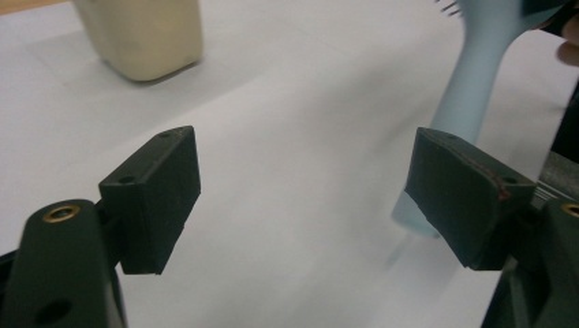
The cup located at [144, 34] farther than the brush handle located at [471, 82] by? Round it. 8 cm.
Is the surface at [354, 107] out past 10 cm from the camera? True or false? True.
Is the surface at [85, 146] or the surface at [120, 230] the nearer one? The surface at [120, 230].
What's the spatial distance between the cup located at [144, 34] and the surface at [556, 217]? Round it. 26 cm.
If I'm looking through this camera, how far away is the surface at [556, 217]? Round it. 6 cm.
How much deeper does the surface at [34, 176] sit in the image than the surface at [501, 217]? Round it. 13 cm.
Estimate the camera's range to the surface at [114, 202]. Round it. 7 cm.
